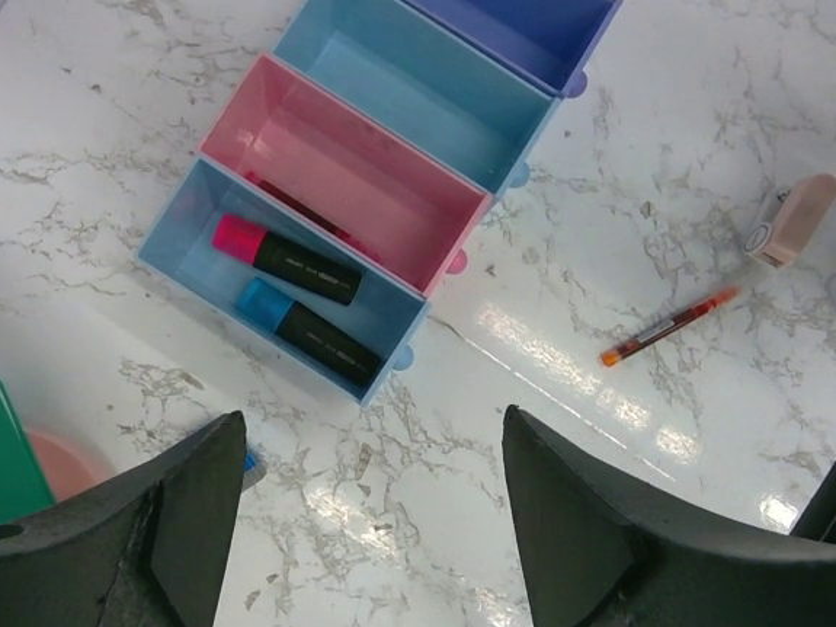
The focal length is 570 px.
is it lined up with the light blue bin seen at (378, 54) within 2cm or not
=> no
How far is it from the fingertips to the pink bin seen at (288, 137) (cm)? Just the number.
=> 32.2
Report the distance the light blue bin seen at (378, 54) lies ahead of the fingertips along the gripper's heading. Report lengths in cm. Just the number.
=> 35.1
